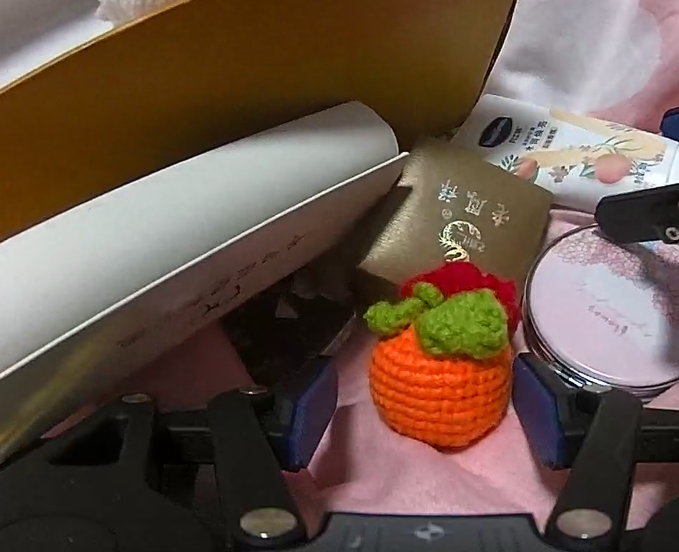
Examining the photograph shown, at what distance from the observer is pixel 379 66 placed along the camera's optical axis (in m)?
0.174

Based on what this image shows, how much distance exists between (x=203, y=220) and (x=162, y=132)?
0.118 ft

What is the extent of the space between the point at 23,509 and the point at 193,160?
3.89 inches

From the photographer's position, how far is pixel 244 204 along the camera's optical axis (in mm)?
136

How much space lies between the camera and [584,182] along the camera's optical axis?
0.189 metres

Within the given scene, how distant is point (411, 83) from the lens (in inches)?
7.55

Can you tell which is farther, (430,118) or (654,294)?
(430,118)

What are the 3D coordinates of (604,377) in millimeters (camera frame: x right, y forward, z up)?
(81, 150, -33)

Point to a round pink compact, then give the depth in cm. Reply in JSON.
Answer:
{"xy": [628, 312], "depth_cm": 16.0}

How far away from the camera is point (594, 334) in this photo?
15.9 cm

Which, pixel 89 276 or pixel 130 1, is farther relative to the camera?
pixel 130 1

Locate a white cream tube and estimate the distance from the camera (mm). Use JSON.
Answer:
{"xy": [577, 160], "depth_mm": 194}

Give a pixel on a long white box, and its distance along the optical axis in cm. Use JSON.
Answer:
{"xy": [136, 261], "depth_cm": 11.6}

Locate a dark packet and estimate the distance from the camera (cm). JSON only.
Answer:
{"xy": [288, 334], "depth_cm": 19.3}

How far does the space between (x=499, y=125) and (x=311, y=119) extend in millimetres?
107

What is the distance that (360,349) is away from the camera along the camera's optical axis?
195 millimetres

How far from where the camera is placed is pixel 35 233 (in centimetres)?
10.8

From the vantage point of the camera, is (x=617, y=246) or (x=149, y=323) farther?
(x=617, y=246)

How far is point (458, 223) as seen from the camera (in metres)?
0.186

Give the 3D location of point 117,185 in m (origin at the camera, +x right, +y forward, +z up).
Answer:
(-0.068, 0.150, 0.026)

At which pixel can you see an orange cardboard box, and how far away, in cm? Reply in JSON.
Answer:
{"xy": [253, 66], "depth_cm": 14.3}

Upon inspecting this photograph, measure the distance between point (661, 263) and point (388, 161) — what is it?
10.5cm

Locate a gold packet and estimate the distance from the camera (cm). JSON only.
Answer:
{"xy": [462, 218], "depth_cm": 18.7}
